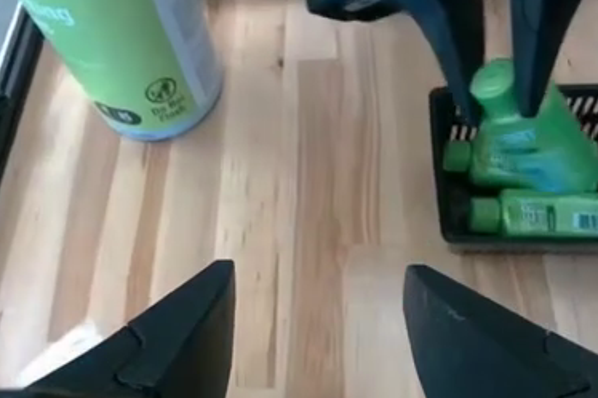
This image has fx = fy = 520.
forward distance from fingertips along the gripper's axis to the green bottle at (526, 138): 18.6 cm
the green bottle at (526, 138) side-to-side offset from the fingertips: right 12.8 cm
